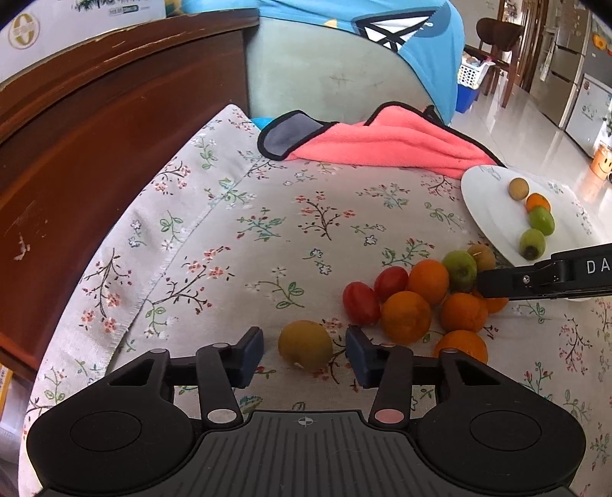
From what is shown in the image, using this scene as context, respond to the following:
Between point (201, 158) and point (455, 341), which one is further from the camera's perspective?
point (201, 158)

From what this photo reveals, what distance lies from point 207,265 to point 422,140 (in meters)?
0.273

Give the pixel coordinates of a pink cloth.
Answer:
(383,143)

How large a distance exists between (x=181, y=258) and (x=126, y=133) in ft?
0.383

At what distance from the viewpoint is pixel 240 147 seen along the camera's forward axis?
1.007ft

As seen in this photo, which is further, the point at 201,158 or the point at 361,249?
the point at 201,158

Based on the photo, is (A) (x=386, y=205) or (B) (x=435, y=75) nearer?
(A) (x=386, y=205)

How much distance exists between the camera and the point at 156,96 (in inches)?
7.83

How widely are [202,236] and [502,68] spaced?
2462mm

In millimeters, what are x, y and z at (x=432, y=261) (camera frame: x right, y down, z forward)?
(83, -1, 177)

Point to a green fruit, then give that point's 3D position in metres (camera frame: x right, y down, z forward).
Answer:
[461, 270], at (0.105, 0.004, 0.174)

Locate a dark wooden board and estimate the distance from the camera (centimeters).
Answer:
(96, 153), 15.8 centimeters

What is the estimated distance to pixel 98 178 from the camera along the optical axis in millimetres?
167

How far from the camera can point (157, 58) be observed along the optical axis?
17.7cm

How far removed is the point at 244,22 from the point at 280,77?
0.362ft

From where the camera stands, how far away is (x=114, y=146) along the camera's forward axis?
17.4 centimetres

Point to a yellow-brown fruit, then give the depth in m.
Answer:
[305,344], 0.147 m

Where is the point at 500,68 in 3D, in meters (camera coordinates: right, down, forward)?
(1.478, -1.499, 1.417)

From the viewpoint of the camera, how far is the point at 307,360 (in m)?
0.146

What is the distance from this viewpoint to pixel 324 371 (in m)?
0.157

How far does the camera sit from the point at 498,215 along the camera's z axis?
0.806 feet
